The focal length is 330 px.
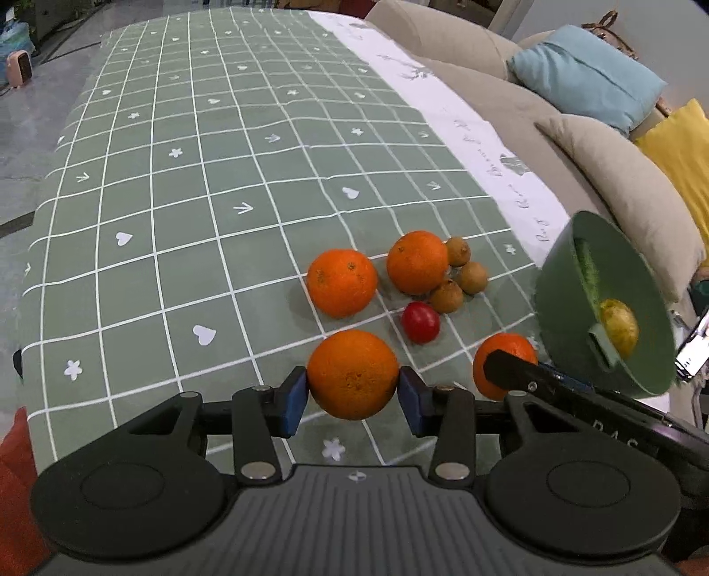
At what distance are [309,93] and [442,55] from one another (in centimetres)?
54.7

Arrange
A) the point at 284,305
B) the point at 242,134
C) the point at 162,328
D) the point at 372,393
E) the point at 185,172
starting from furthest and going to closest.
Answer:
the point at 242,134 → the point at 185,172 → the point at 284,305 → the point at 162,328 → the point at 372,393

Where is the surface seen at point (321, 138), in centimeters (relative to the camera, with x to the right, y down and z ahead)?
(-3.7, -16.6, 31.9)

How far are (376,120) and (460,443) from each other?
1.283 feet

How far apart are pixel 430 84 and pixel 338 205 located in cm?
40.8

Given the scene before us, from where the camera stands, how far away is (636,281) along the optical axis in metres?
0.283

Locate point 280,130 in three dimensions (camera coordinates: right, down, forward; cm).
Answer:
(-7.9, -17.3, 30.9)

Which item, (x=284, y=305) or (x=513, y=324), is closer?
(x=284, y=305)

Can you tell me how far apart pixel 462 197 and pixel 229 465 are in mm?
329

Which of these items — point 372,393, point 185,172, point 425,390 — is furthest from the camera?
point 185,172

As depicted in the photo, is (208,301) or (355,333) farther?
(208,301)

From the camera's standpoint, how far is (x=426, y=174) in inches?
13.27

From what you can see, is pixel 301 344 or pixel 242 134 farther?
pixel 242 134

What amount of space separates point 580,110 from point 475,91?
0.425m

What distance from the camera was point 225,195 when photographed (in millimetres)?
249

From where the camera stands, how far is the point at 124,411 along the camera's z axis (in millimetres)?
153

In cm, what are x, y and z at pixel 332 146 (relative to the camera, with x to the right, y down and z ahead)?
(-2.5, -15.4, 31.6)

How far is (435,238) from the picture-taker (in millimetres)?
233

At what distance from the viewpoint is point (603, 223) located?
0.280 meters

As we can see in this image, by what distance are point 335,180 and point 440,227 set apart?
107 mm

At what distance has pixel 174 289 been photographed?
20.0 centimetres

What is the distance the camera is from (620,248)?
287 mm

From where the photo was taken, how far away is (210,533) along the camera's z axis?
0.040m
